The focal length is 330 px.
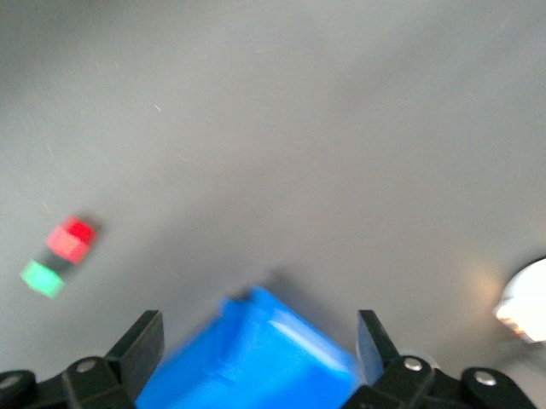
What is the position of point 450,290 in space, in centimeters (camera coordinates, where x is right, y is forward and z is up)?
(32.8, 61.1, -15.8)

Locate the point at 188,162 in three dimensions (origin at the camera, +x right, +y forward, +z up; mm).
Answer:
(-115, 440, 58)

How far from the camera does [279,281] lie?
0.547 m

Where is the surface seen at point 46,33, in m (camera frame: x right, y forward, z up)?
(-0.249, 0.357, 0.188)

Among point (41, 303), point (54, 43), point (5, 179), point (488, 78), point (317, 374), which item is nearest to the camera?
point (54, 43)

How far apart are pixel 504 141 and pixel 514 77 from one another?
0.296 ft

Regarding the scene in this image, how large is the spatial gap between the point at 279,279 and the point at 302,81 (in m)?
0.308

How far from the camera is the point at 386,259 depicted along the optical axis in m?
0.559

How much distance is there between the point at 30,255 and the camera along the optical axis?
18.33 inches

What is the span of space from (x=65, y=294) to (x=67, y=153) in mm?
228

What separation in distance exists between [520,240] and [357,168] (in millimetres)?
356

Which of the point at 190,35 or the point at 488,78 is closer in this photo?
the point at 190,35

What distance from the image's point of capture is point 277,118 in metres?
0.431

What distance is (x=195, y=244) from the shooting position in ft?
1.625

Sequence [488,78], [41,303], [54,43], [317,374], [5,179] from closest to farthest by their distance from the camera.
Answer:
[54,43], [5,179], [488,78], [41,303], [317,374]

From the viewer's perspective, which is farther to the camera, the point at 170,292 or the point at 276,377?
the point at 276,377

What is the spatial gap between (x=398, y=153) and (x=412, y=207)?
0.097m

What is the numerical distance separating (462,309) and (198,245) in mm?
523

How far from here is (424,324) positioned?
0.642 meters

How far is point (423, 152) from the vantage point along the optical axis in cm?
48.2

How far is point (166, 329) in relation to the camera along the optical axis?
55.8 centimetres

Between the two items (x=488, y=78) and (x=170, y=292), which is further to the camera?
(x=170, y=292)

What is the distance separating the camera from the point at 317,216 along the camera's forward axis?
1.651 ft
